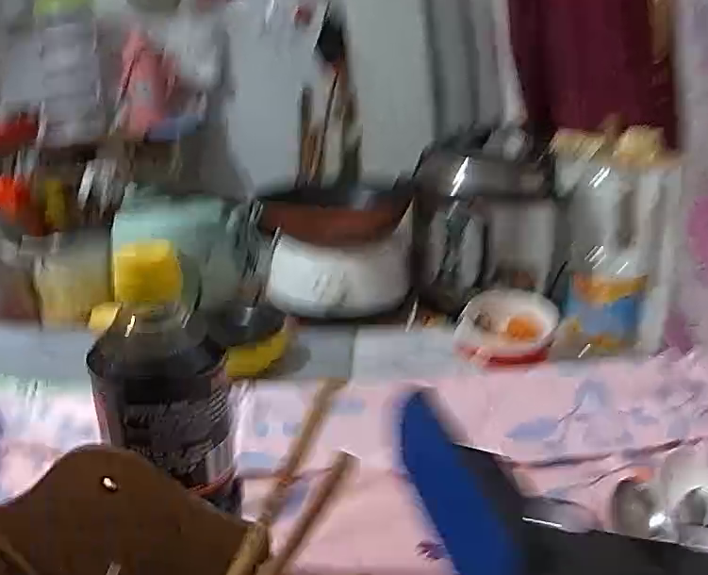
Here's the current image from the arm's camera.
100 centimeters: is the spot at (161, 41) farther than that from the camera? yes
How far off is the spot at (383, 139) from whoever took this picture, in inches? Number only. 87.7
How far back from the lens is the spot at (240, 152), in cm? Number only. 238.7
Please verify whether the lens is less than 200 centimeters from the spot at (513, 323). yes
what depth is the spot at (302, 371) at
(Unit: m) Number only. 0.705
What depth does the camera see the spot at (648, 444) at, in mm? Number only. 507
